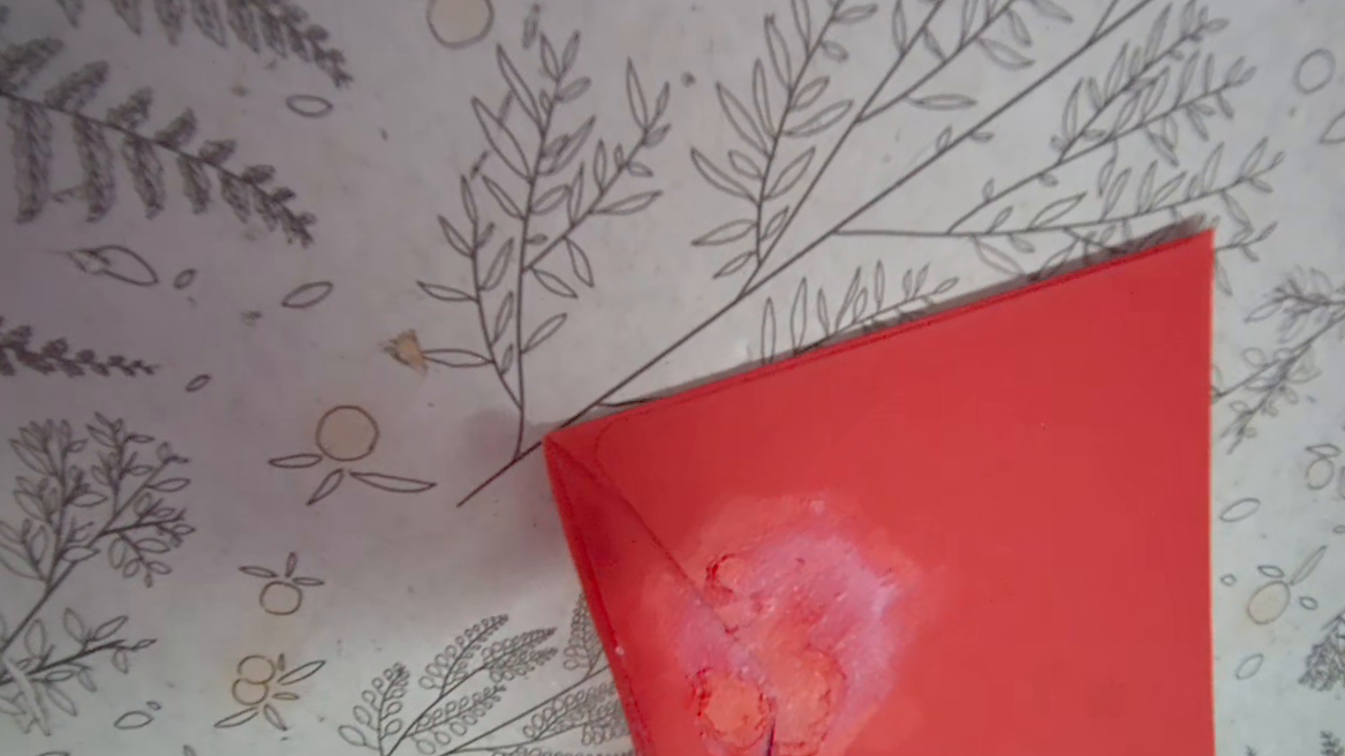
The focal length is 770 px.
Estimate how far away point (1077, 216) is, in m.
0.117
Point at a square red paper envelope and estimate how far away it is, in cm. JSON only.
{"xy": [891, 541], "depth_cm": 12.9}
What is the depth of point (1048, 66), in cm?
10.9
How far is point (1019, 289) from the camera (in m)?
0.119
